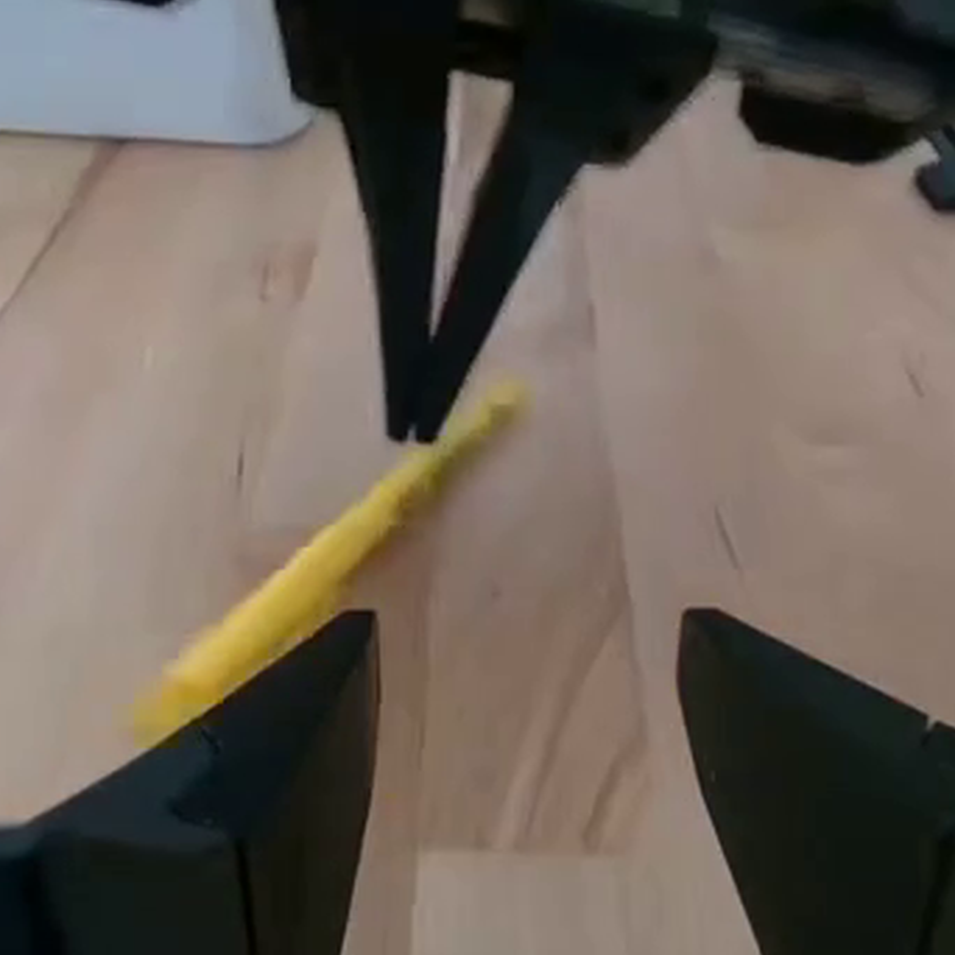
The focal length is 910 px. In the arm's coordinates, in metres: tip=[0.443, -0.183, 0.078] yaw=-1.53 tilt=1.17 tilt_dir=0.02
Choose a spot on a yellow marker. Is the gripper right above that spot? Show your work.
Yellow marker: pixel (289, 607)
Going straight down, the gripper lands at: (488, 917)
Gap right in the picture ~ -0.043 m
Gap up in the picture ~ 0.065 m
Picture right, in the arm's axes = (cos(yaw), sin(yaw)) = (cos(-1.53), sin(-1.53)) = (0.041, -0.999)
Picture up, in the arm's axes = (-sin(yaw), cos(yaw)) = (0.999, 0.041)
Move = gap right * picture right + gap up * picture up = -0.043 * (0.041, -0.999) + 0.065 * (0.999, 0.041) = (0.063, 0.046) m
Goal = tip + move = (0.443, -0.183) + (0.063, 0.046) = (0.506, -0.137) m
Length of the move = sqrt(0.063**2 + 0.046**2) = 0.078 m
Lined up (within 0.02 m)? 0.078 >= 0.02, so no
